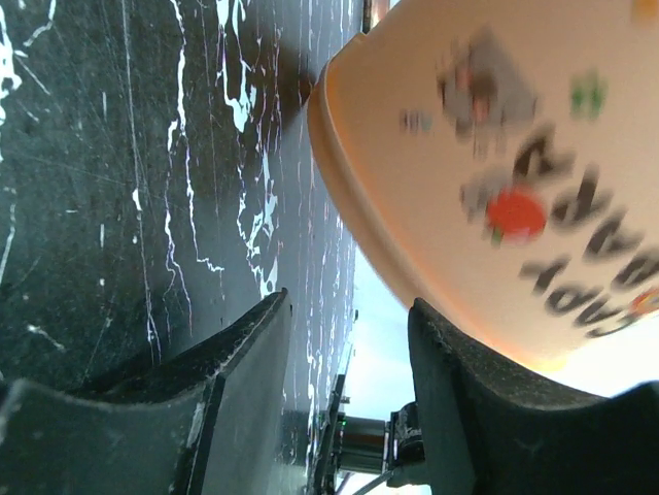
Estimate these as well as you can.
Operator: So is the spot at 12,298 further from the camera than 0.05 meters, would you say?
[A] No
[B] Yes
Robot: B
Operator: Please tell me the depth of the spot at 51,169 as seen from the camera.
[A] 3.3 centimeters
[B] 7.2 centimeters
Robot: B
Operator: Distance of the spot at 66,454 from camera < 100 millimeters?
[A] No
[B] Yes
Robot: B
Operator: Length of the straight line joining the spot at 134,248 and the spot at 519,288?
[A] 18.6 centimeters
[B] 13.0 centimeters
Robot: B
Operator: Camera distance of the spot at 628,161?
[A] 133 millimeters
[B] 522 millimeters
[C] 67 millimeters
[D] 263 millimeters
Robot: A
